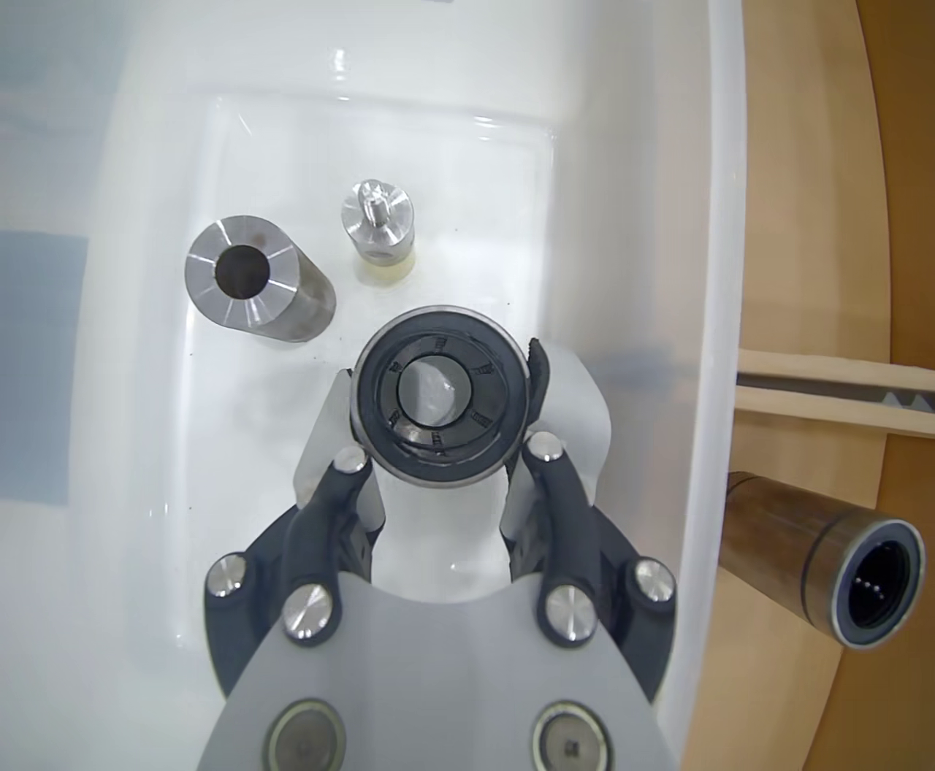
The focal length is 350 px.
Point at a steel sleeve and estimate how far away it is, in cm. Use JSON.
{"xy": [253, 283], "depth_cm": 12.2}
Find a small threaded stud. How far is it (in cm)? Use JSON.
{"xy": [380, 217], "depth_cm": 11.8}
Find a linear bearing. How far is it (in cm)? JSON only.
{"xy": [825, 561], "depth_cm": 11.3}
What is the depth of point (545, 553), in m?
0.069
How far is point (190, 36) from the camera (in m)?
0.157
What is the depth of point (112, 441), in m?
0.155
